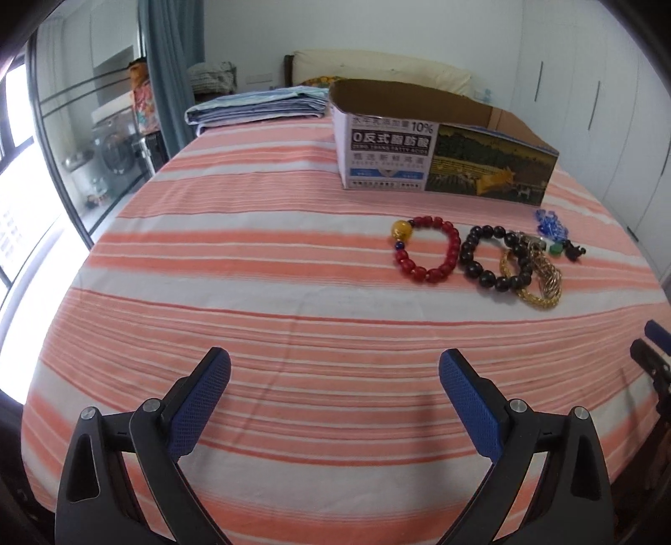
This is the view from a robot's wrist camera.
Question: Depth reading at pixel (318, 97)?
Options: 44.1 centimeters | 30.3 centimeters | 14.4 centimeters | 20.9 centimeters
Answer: 44.1 centimeters

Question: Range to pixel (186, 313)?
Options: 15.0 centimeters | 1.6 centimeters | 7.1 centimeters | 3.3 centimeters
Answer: 15.0 centimeters

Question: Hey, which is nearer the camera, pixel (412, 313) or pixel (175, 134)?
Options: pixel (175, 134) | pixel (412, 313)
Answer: pixel (412, 313)

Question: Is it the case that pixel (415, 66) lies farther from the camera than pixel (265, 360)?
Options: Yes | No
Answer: Yes

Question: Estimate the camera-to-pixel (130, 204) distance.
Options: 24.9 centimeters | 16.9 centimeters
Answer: 24.9 centimeters

